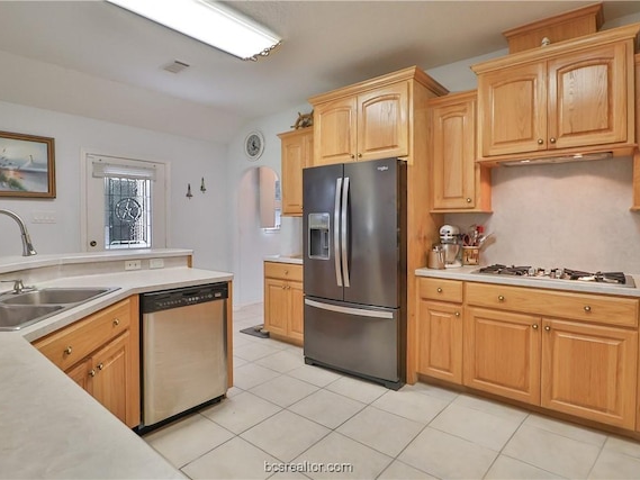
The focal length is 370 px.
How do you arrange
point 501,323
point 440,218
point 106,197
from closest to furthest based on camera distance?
1. point 501,323
2. point 440,218
3. point 106,197

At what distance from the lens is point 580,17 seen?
248cm

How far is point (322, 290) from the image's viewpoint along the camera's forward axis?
124 inches

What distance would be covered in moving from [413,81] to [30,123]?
11.8 feet

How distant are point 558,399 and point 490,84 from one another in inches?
82.6

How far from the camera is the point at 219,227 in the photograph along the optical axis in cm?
526

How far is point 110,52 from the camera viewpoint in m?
3.01

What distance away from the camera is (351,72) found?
3439mm

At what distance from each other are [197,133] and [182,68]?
1.58 m

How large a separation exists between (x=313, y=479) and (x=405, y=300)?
144cm

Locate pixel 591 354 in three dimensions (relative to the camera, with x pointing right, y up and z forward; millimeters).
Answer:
(1570, -665, 2214)

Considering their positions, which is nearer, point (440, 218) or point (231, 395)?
point (231, 395)

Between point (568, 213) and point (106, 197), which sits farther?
point (106, 197)

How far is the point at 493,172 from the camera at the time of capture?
3.04 metres

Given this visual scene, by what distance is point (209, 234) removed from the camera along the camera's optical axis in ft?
16.9

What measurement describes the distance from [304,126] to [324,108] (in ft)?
2.50

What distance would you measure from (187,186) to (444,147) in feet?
11.0

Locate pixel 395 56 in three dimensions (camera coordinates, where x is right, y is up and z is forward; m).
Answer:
(0.63, 1.53, 3.13)

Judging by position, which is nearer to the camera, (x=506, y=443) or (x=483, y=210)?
(x=506, y=443)

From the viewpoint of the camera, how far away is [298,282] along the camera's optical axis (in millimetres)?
3651

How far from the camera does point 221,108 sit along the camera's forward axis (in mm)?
4529

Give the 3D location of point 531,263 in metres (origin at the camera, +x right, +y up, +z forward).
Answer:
(1.62, -0.18, 2.91)

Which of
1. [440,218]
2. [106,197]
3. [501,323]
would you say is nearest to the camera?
[501,323]
